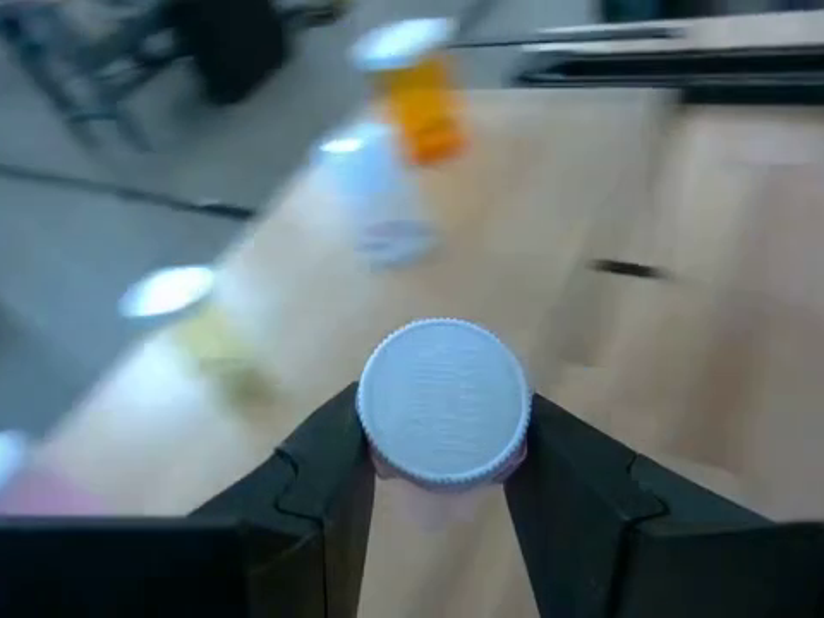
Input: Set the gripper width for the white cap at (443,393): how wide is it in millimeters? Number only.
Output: 26
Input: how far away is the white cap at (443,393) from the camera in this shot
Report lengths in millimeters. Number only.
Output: 85
